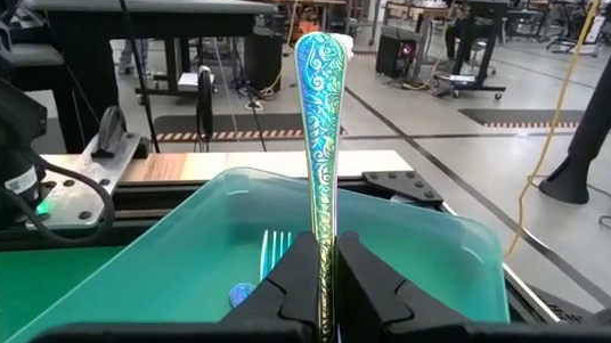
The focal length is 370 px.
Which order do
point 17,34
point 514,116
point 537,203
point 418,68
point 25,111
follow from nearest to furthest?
point 25,111 < point 17,34 < point 537,203 < point 514,116 < point 418,68

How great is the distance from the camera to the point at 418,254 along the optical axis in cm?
26.5

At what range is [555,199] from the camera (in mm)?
2176

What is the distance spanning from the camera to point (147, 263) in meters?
0.199

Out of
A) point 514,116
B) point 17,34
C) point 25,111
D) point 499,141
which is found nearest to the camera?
point 25,111

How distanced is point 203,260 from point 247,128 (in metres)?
2.501

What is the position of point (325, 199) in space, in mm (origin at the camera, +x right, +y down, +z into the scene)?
(6, 8, 108)

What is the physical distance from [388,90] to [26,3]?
372.3cm

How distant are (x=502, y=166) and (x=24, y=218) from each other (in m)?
2.709

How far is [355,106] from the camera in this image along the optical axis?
3.431 m

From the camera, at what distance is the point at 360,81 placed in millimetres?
4278

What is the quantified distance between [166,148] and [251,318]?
2.407 m

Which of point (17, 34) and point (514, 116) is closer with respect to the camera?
point (17, 34)

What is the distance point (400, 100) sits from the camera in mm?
3690

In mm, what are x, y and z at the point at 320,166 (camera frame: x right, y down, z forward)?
(4, -1, 110)

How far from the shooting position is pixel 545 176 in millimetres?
2420

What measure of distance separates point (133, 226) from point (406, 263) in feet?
0.686

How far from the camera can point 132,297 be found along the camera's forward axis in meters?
0.192

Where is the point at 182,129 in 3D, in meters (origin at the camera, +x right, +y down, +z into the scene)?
(-0.870, -0.297, 2.611)

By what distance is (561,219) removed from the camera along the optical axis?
1.988 meters

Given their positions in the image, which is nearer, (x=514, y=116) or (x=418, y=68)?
(x=514, y=116)

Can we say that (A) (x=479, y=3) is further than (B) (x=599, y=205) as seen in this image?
Yes

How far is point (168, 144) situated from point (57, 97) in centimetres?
177.6
